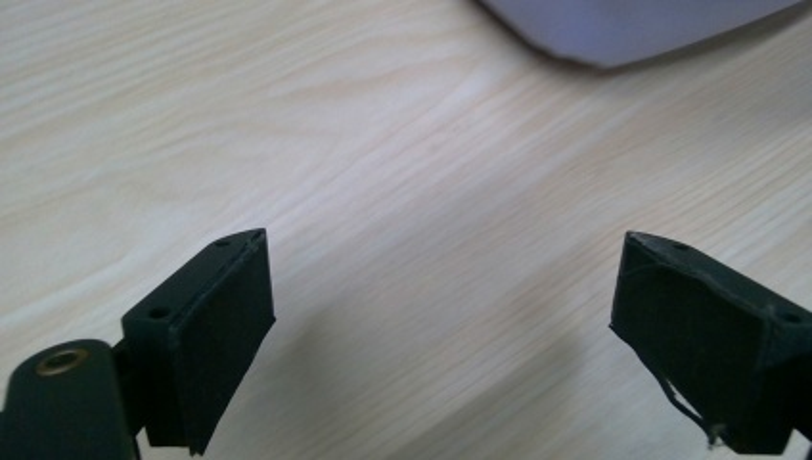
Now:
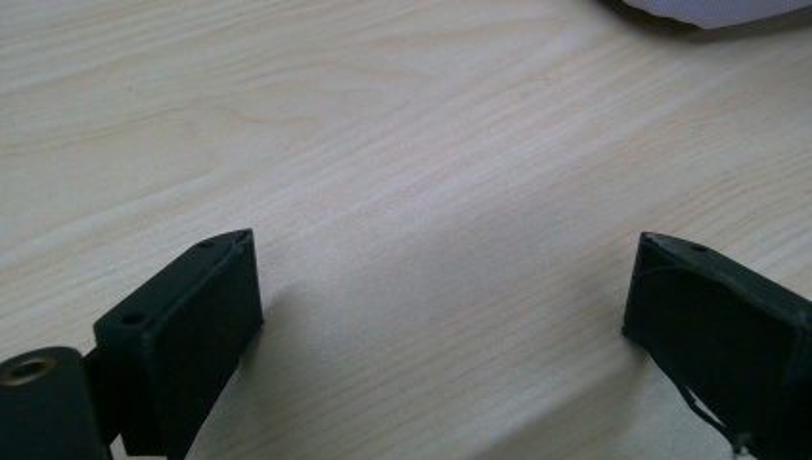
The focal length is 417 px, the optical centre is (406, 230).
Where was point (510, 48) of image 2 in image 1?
[421, 95]
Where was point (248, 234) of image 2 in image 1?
on the gripper
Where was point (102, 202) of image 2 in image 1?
[12, 301]
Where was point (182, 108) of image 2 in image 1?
[90, 187]
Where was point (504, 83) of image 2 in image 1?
[416, 135]
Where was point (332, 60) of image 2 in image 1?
[243, 121]
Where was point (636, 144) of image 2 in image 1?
[542, 193]
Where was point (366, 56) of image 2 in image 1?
[278, 114]
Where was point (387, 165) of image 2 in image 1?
[303, 236]
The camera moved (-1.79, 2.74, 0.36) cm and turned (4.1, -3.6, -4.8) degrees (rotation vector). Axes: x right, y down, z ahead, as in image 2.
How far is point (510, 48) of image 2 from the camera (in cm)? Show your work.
Same point in image 1: (421, 95)
Lens distortion: small
Corrected for the turn = (421, 95) rotated by (-4.1, 3.6, 4.8) degrees = (457, 129)
Parallax in y = 129 - 48 = 81 px
Pixels from centre = 129 - 230 = -101 px
Depth = (focal length * move down - pixels from centre * move ahead) / parallax = (417 * 2.74 - (-101) * 0.36) / 81 = (1142.58 - (-36.36)) / 81 = 1178.94 / 81 = 14.6 cm
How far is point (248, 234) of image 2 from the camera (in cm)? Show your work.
Same point in image 1: it moves with the camera, so can't triangulate
Depth: about 8.6 cm
